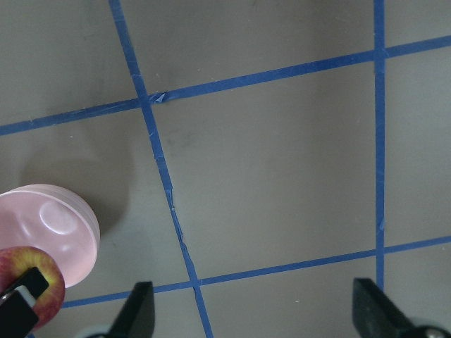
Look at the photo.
Measured against the claw, the apple lies left.
Measured sideways from the fingers, the position of the bowl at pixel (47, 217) is 22 centimetres left.
From the viewpoint of this photo, the bowl is 37 centimetres away.
